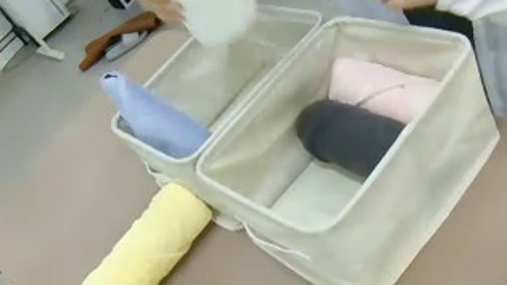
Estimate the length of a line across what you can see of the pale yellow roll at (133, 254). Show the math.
Actual size ~ 7.5 cm
Edges: (118, 242), (162, 278)
Apparent size = sqrt((162 - 118)**2 + (278 - 242)**2) = 57 px
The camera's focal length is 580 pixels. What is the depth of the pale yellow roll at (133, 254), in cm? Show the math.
Depth = focal length * actual size / apparent size = 580 * 7.5 / 57 = 76.3 cm
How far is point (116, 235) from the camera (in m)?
0.886
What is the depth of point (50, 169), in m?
1.102
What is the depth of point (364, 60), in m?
0.727
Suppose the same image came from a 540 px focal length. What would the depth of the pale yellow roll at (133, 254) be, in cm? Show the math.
Depth = focal length * actual size / apparent size = 540 * 7.5 / 57 = 71.1 cm
